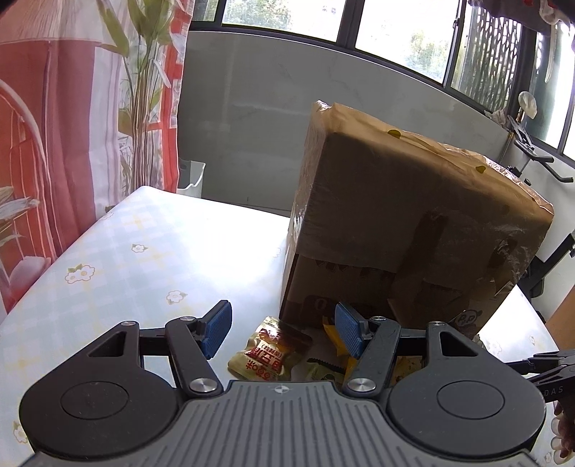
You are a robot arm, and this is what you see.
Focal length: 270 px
Prompt: is the surface at (292,112) closer than 280 centimetres to the camera
Response: yes

Prompt: is the surface at (399,59) closer than 300 centimetres to the camera
Response: yes

Prompt: is the surface at (504,221) closer than 13 centimetres to the camera
Response: no

Prompt: is the surface at (135,149) closer than 30 centimetres to the camera
Response: no

Prompt: is the surface at (138,449) closer than 2.2 centimetres to the camera
Response: no

Prompt: is the surface at (70,273) closer than 20 centimetres to the camera
Response: no

